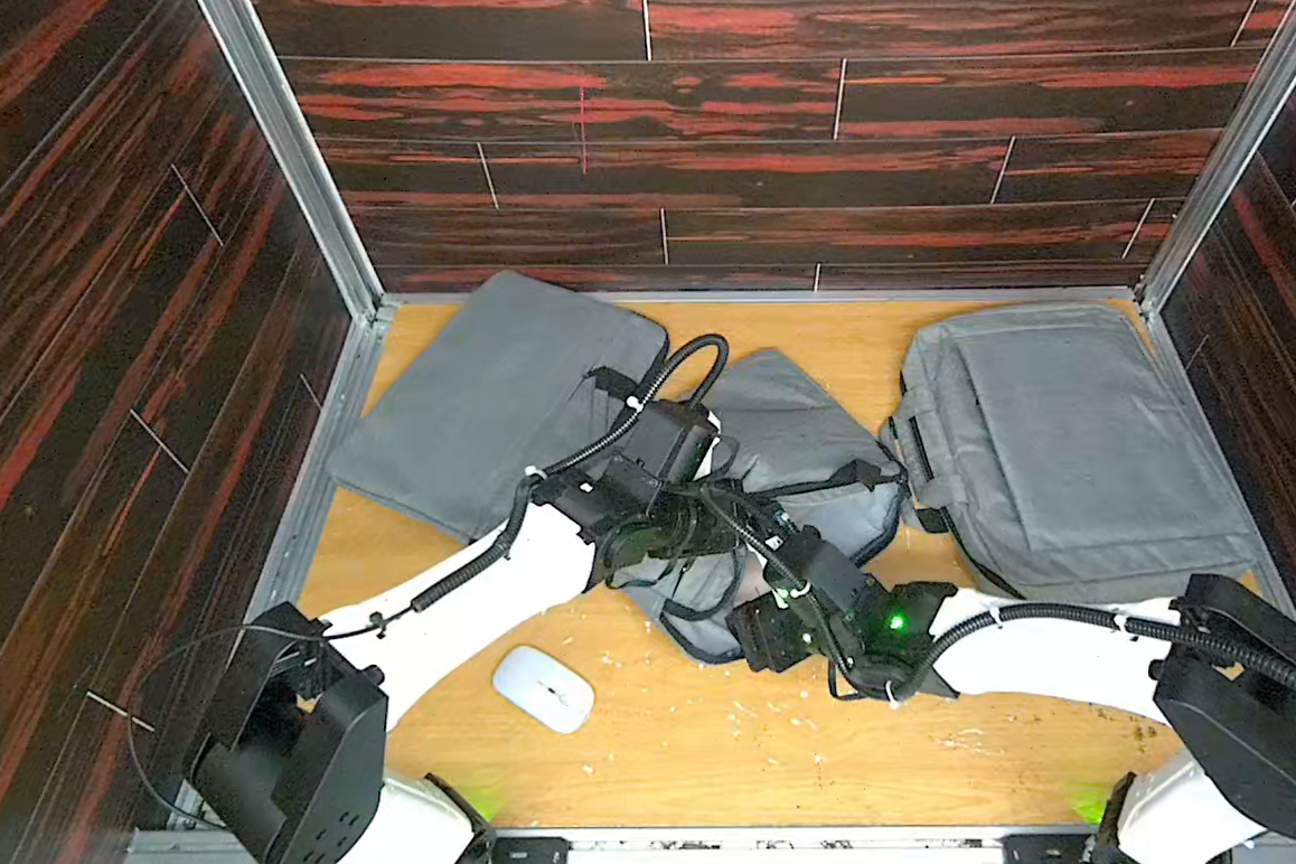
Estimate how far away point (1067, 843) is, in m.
0.761
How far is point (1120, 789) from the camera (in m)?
0.679
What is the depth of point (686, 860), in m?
0.775
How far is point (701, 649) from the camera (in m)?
0.833
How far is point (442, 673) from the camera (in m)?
0.490
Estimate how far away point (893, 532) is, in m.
0.965
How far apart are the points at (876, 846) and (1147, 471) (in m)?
0.512
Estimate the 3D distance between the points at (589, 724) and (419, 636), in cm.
43.3
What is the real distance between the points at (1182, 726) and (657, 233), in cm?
87.8
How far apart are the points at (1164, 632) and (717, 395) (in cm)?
62.3
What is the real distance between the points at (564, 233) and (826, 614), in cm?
66.6
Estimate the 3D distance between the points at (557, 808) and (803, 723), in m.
0.255
